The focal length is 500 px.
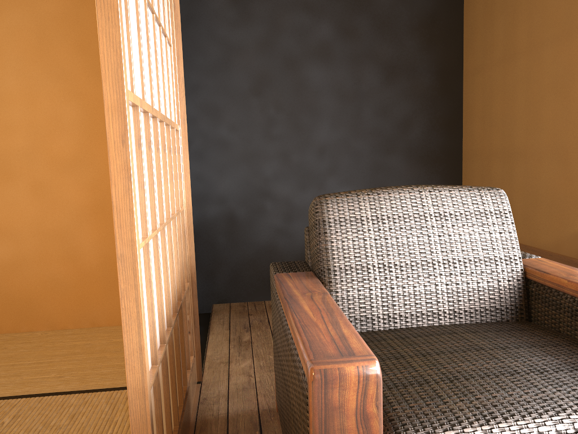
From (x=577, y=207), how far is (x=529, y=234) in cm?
38

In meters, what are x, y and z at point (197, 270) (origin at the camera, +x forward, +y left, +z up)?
(3.08, 0.56, -0.27)

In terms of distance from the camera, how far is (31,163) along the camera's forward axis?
103 inches

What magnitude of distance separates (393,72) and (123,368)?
88.4 inches

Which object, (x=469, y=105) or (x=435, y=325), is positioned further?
(x=469, y=105)

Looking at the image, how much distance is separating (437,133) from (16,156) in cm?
242

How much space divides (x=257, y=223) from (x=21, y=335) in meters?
1.43

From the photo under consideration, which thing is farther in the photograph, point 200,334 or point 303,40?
point 303,40

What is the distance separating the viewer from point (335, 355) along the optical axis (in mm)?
861

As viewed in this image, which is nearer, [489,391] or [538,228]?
[489,391]

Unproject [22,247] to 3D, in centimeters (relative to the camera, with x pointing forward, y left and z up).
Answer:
(265, 141, -11)

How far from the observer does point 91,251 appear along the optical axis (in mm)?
2693

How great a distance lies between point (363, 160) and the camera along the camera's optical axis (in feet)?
10.2

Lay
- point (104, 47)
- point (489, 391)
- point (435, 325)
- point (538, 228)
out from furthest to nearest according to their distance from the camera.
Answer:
1. point (538, 228)
2. point (435, 325)
3. point (489, 391)
4. point (104, 47)

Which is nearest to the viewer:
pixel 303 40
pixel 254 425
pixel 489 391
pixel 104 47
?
pixel 104 47

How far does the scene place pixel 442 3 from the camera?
9.96 feet

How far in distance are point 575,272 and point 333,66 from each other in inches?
79.8

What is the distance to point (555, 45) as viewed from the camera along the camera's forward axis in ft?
7.28

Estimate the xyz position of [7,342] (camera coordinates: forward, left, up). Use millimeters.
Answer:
(2556, 1440, -587)

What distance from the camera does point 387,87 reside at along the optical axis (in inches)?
121

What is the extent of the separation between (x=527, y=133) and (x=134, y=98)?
6.84 ft

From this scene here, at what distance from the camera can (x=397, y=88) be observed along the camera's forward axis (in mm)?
3072

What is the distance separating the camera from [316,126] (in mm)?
3047
